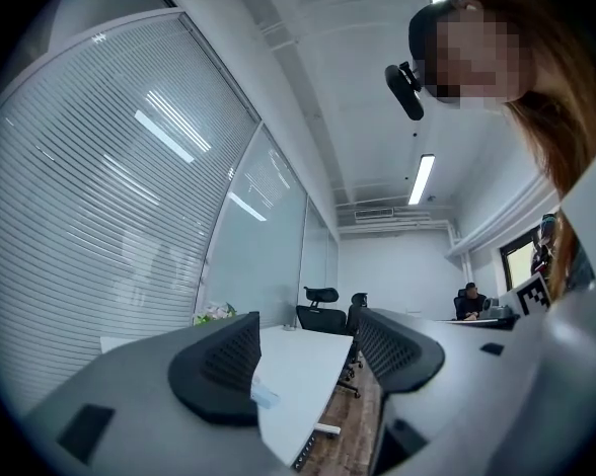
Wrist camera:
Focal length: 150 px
Hey, which is nearer the camera, pixel (293, 190) or pixel (399, 221)?
1: pixel (293, 190)
2: pixel (399, 221)
1
Give me the depth of pixel (412, 182).
1: 0.46 m
2: 1.49 m
3: 2.69 m
4: 0.82 m
3
depth from camera for pixel (389, 178)
1: 1.51 m
2: 2.73 m
2
Need the closer of pixel (336, 141) and pixel (343, 261) to the camera.
1: pixel (336, 141)
2: pixel (343, 261)
1
